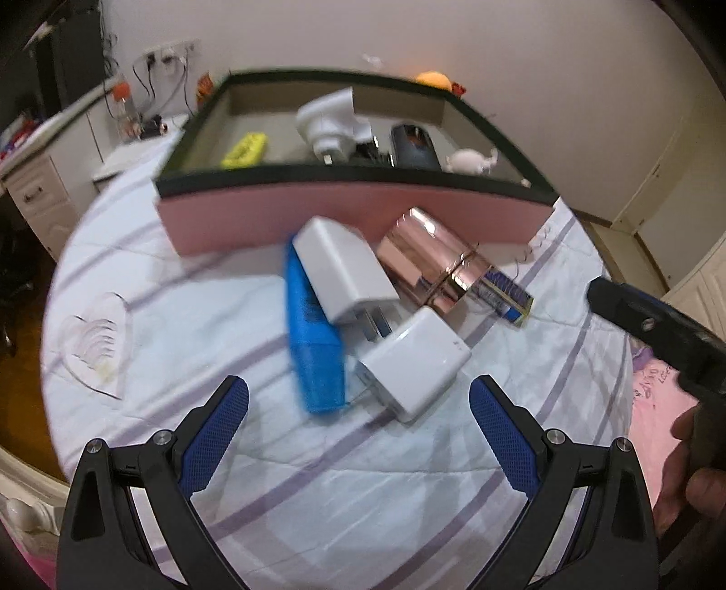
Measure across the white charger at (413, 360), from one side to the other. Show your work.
Actual size ≈ 3.7 cm
Edge pixels: (390, 334), (442, 393)
Apparent size = √((442 - 390)² + (393 - 334)²) = 79 px
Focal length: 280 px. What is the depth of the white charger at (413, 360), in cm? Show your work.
Depth = focal length × actual size / apparent size = 280 × 3.7 / 79 = 13.1 cm
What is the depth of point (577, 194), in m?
1.569
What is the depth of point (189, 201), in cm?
12.3
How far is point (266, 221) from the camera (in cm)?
14.9
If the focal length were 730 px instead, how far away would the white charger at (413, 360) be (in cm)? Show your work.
Depth = focal length × actual size / apparent size = 730 × 3.7 / 79 = 34.2 cm
